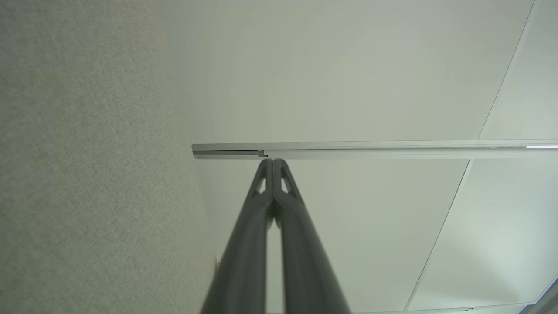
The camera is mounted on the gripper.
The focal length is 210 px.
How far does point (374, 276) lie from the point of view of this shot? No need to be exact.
I'd estimate 105 cm.
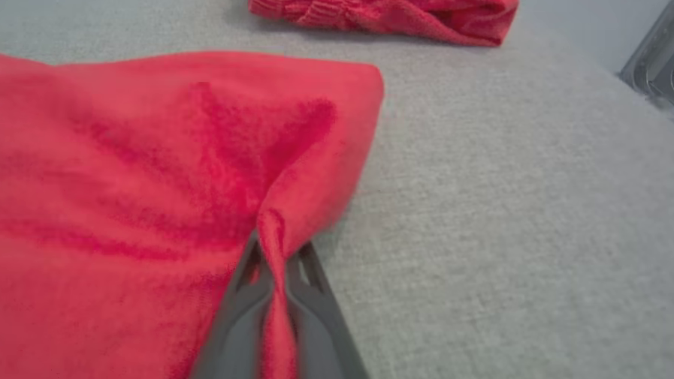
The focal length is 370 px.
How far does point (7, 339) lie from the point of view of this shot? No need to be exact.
I'd estimate 8 cm.
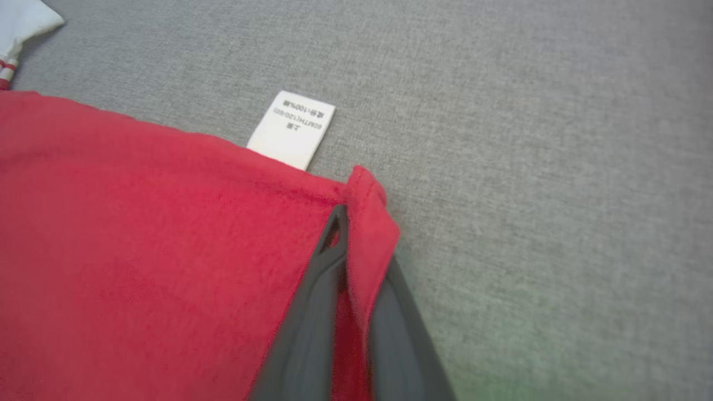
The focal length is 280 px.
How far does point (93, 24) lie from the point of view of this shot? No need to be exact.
I'd estimate 16 cm.
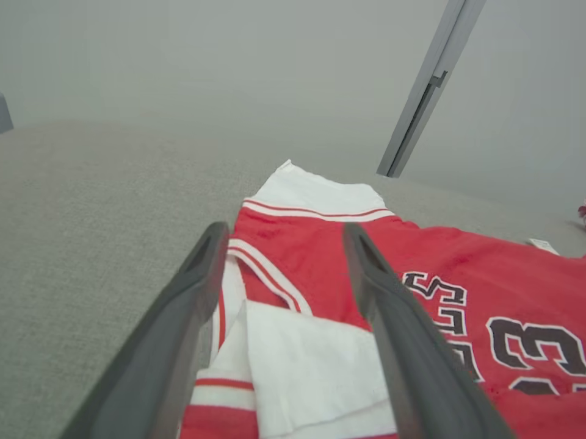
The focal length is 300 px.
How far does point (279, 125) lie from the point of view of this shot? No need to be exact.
I'd estimate 72 cm.
